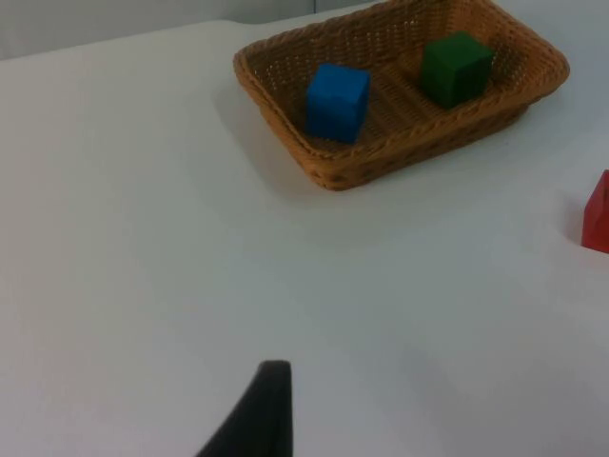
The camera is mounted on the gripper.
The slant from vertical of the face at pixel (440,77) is 0 degrees.
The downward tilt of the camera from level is 49 degrees.
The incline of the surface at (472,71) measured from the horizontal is 88 degrees.
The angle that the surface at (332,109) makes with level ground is 89 degrees.
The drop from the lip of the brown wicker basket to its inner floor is 5.5 centimetres.
